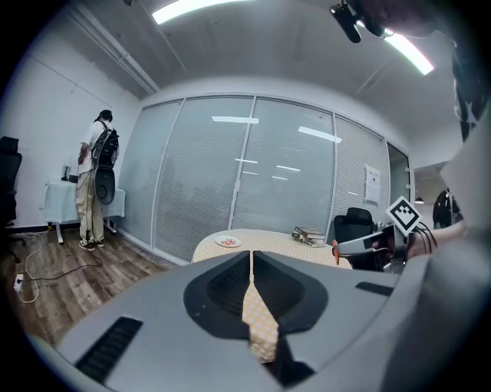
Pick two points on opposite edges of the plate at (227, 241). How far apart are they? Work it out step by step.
Real size ≈ 14.7 cm
Edge pixels: (215, 241), (240, 241)
Apparent size = 240 − 215 = 25 px
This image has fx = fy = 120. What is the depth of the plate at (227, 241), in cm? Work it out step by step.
Distance from the camera = focal length × real size ÷ apparent size = 120 × 14.7 ÷ 25 = 70.6 cm
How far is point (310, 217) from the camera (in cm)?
117.5
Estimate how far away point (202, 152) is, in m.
1.31
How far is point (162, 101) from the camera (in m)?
1.40
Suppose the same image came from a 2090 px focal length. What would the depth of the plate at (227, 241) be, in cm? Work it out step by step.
Distance from the camera = focal length × real size ÷ apparent size = 2090 × 14.7 ÷ 25 = 1228.9 cm
